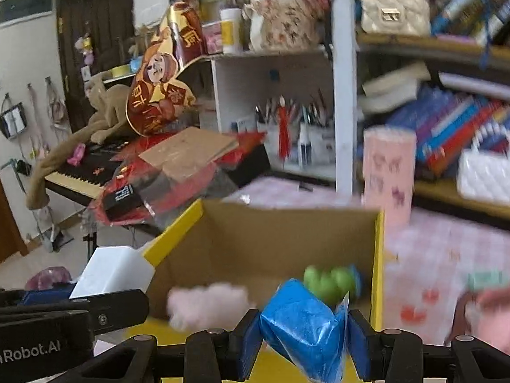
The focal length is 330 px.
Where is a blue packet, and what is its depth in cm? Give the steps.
Position in the image: (297, 324)
Edges: (260, 321), (345, 349)
Span in pixels = √((345 - 260)² + (349 - 321)²) = 89 px
Actual span ≈ 3.5 cm
Distance = focal length × actual span / span in pixels = 330 × 3.5 / 89 = 13.0 cm
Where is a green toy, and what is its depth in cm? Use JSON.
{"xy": [329, 286], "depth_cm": 37.8}
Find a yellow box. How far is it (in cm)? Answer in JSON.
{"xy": [255, 248], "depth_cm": 43.2}
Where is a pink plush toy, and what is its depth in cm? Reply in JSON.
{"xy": [216, 304], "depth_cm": 32.3}
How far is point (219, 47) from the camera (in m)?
0.79
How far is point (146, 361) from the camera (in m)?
0.07
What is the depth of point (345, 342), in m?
0.12
